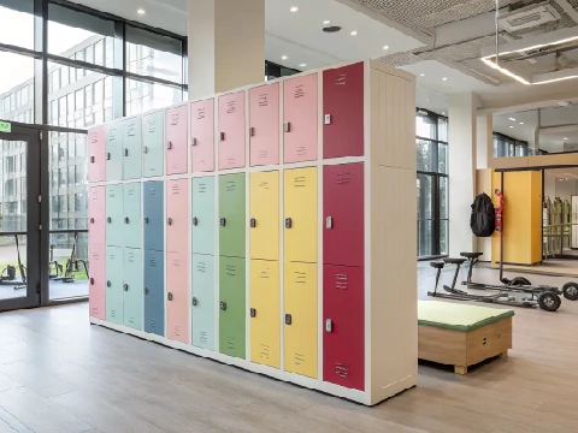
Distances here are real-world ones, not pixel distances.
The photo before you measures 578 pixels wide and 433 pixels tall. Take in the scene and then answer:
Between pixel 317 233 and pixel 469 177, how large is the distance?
32.6 feet

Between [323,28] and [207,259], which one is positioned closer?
[207,259]

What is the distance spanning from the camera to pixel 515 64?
33.5 feet

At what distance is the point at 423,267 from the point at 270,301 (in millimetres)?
8484

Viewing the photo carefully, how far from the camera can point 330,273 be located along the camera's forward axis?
375 centimetres

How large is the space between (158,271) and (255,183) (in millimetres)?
1651

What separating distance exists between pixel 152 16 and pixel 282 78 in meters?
4.45

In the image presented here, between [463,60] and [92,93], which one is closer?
[92,93]

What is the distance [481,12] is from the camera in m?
7.69

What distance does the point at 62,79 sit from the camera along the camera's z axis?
23.9ft

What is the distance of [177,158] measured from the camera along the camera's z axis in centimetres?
504

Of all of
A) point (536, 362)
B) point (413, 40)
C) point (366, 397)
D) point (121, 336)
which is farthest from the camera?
point (413, 40)

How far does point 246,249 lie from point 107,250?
7.74 ft

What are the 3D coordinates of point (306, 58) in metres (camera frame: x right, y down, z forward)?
(0.32, -2.98, 9.55)

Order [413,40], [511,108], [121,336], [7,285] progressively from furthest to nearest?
1. [511,108]
2. [413,40]
3. [7,285]
4. [121,336]

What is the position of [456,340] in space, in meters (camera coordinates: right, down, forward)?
(1.36, 1.01, 4.16)

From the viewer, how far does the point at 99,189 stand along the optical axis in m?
6.06

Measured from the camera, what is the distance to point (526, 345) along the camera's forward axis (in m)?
5.04

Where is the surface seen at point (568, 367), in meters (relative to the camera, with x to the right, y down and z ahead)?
(2.35, 1.27, 4.34)

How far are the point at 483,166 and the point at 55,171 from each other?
34.6ft

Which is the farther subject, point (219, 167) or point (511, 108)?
point (511, 108)

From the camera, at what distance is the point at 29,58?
699 centimetres

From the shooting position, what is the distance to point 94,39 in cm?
759
